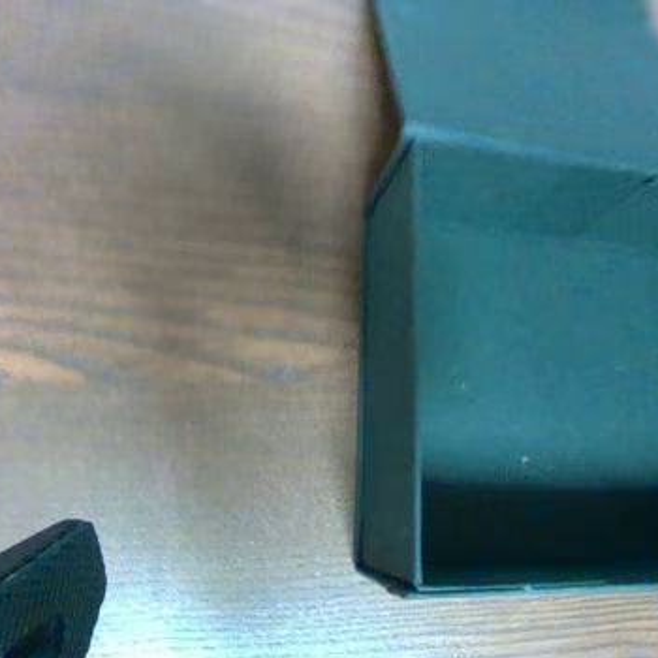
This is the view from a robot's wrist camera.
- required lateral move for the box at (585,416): right
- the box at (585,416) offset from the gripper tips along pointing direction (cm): 21.0
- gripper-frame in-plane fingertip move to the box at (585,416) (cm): right by 11.3, then down by 11.1
